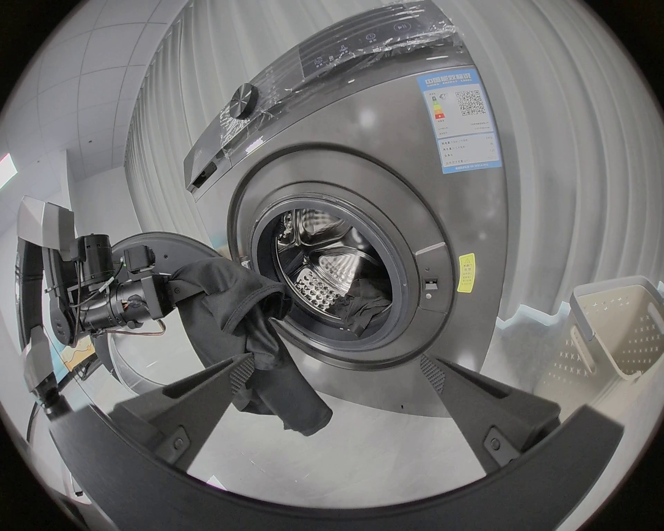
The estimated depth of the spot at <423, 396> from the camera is 13 in.
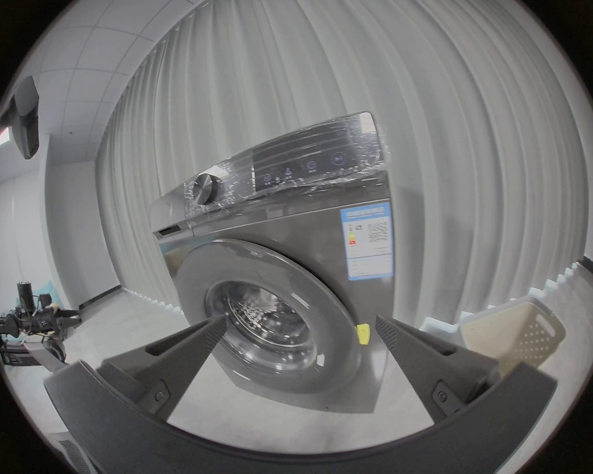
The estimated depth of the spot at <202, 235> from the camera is 12 in.
